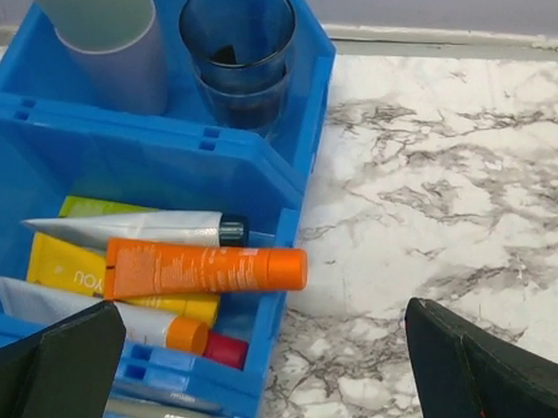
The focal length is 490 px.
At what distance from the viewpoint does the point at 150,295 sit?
348mm

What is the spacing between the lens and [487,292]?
15.49 inches

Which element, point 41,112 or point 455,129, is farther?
point 455,129

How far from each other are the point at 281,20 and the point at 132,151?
0.147 m

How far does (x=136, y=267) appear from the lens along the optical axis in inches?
13.85

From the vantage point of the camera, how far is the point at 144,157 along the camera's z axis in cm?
35.5

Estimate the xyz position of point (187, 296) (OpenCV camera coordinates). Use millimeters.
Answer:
(-67, 64, 355)

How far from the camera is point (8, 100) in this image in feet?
1.164

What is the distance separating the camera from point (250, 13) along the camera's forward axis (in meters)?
0.389

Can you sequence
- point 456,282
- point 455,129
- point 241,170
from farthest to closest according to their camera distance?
point 455,129 → point 456,282 → point 241,170

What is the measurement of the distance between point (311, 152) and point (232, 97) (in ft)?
0.245

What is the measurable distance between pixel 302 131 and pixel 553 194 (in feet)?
0.766

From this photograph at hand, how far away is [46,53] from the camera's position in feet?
1.294

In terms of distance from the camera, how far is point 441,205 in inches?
17.01

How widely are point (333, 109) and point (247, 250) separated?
21.1 cm

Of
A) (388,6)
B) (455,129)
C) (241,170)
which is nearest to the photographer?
(241,170)

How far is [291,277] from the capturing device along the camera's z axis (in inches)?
12.52

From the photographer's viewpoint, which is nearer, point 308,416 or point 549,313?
point 308,416

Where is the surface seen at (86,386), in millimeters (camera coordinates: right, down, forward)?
(-48, 45, 120)

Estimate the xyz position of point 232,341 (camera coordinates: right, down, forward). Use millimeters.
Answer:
(-34, 96, 350)

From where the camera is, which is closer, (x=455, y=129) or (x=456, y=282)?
(x=456, y=282)

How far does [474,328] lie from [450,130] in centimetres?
38.9

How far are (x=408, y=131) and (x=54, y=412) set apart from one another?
0.422m
